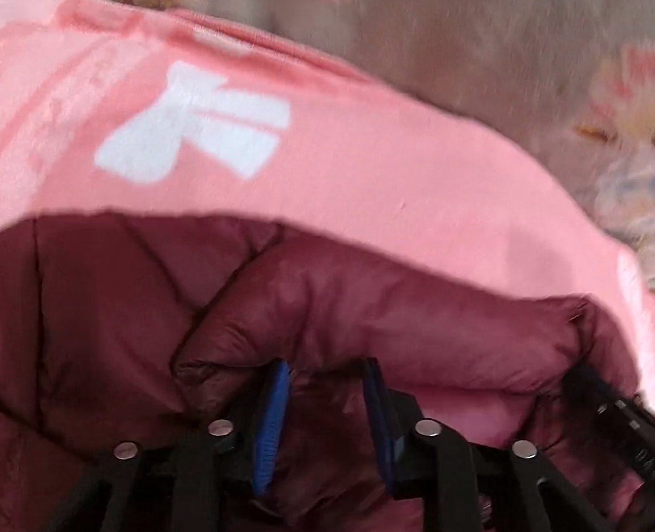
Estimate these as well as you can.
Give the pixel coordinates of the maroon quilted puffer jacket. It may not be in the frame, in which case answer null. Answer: (105, 310)
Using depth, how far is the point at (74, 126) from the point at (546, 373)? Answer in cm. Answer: 29
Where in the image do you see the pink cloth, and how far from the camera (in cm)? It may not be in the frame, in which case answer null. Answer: (378, 168), 19 centimeters
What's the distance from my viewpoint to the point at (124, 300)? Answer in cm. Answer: 9
